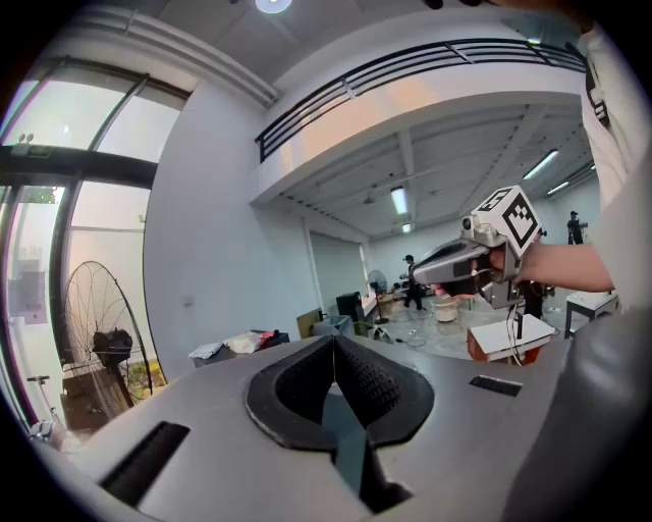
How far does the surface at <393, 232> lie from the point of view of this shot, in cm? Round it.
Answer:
524 cm.
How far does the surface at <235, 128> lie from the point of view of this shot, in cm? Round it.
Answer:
175 cm.
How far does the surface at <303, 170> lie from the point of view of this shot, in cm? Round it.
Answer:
151 cm.
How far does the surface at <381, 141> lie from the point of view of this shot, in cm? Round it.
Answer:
148 cm.
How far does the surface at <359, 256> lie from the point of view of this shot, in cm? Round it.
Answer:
571 cm.
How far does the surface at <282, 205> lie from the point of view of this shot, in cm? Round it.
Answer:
237 cm.
